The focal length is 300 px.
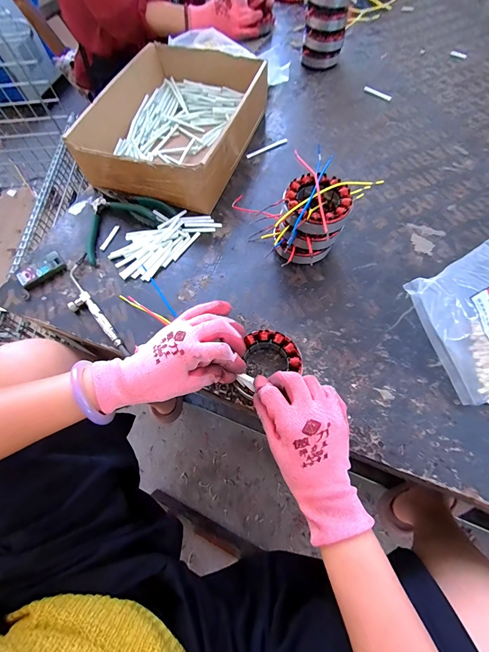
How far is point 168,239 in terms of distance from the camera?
1.530 feet

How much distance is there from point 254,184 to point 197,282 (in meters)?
0.228

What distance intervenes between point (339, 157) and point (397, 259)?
240 mm

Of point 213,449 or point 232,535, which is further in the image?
point 213,449

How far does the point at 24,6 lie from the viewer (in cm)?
87.5

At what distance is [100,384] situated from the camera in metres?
0.285

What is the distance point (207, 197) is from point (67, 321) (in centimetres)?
28.5

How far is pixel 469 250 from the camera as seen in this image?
44.4cm

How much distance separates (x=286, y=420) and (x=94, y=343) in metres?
0.286

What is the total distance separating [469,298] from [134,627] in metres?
0.510

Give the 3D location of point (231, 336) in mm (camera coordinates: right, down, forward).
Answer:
(-15, 11, 319)

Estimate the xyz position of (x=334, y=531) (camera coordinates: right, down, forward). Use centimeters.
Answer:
(7.5, 17.2, 24.8)

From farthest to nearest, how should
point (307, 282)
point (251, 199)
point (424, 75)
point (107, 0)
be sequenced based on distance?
point (107, 0) → point (424, 75) → point (251, 199) → point (307, 282)

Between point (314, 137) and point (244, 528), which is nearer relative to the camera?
point (314, 137)

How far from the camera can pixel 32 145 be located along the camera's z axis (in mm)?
1105

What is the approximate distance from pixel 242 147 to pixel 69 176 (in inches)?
27.17

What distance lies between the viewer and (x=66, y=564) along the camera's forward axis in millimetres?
328

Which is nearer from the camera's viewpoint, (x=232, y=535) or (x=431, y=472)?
(x=431, y=472)

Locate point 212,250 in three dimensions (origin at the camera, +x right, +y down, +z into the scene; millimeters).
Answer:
(-50, -119, 468)

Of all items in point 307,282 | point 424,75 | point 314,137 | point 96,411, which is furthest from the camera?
point 424,75

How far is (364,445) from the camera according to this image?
0.336 metres

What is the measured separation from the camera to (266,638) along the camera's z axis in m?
0.325

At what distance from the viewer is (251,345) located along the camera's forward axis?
37.0cm
